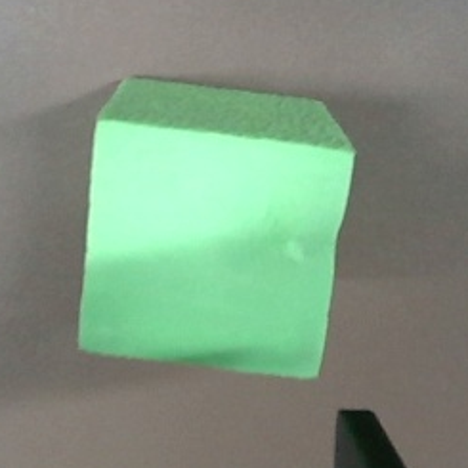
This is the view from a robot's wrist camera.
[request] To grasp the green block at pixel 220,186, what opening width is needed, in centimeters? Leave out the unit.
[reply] 5.8
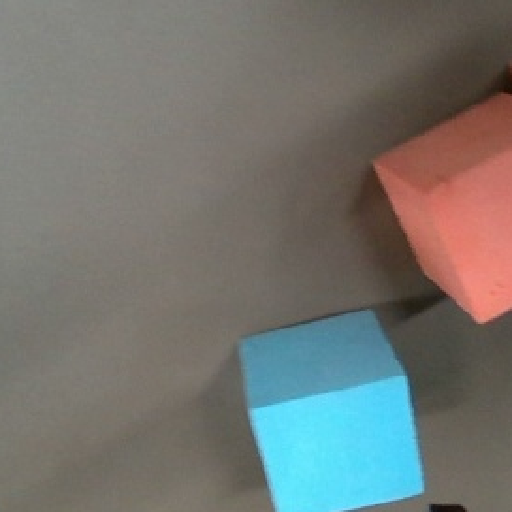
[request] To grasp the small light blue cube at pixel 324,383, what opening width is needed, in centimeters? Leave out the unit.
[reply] 6.1
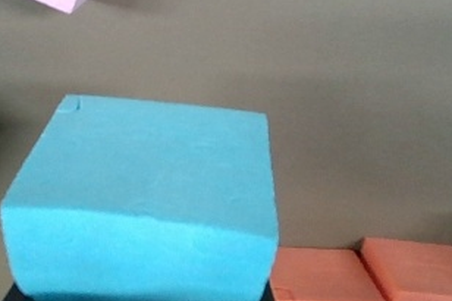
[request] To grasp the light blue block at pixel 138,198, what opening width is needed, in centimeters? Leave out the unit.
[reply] 6.1
